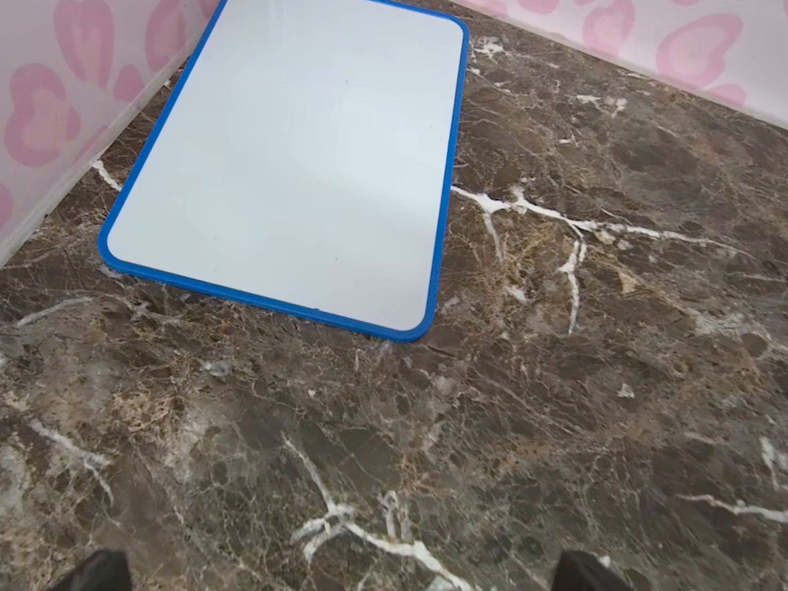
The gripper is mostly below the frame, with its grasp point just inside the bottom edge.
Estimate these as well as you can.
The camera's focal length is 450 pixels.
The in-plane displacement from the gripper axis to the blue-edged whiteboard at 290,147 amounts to 1 in to the left and 2 in up.
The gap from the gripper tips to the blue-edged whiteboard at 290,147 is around 11 in.
